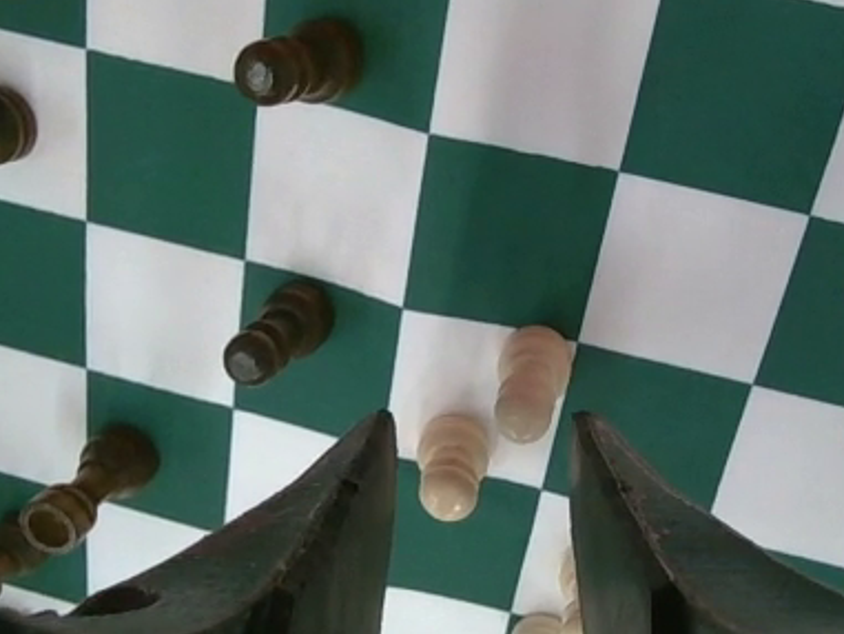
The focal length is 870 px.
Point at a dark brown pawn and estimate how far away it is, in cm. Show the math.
Pixel: (311, 63)
Edges: (296, 30), (301, 100)
Span in the image = √((301 − 296)² + (100 − 30)²) = 70 px
Real span ≈ 1.3 cm
Depth = focal length × real span / span in the image = 870 × 1.3 / 70 = 16.2 cm
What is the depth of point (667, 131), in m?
0.16
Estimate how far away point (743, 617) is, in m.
0.07
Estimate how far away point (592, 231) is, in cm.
17.2
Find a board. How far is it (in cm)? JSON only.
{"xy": [758, 74], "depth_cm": 15.6}
